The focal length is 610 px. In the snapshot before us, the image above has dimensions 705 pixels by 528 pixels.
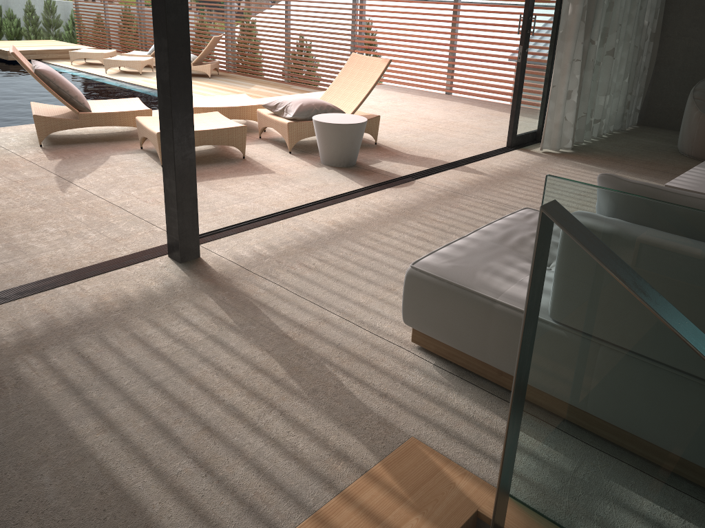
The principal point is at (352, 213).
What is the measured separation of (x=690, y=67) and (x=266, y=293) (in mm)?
6342

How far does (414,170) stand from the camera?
5210 mm

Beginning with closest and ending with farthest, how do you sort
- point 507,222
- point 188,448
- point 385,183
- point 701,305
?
point 701,305, point 188,448, point 507,222, point 385,183

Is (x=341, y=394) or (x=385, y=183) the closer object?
(x=341, y=394)

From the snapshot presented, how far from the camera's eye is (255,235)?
3.63m

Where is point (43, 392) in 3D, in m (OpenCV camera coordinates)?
(-1.10, 0.64, 2.16)

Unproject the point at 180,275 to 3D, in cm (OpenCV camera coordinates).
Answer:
(-87, 32, 309)

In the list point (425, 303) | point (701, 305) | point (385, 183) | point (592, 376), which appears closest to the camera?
point (701, 305)

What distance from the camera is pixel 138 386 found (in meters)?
2.22

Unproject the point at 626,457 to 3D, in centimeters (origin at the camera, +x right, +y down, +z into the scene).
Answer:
(68, 61, 151)

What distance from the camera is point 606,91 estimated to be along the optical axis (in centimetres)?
645

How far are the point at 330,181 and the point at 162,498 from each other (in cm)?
328

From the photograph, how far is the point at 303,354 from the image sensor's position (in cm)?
246

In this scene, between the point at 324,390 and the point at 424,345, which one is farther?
the point at 424,345

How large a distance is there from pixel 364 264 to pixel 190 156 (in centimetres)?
108

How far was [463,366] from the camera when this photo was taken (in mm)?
2389

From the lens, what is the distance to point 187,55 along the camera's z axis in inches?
115

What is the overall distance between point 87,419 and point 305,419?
725mm

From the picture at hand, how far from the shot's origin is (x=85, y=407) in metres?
2.09

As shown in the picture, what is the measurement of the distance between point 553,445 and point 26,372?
186 centimetres

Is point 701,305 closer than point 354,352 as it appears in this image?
Yes

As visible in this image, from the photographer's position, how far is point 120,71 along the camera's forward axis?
12603mm

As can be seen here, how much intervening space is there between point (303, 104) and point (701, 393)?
4667 mm
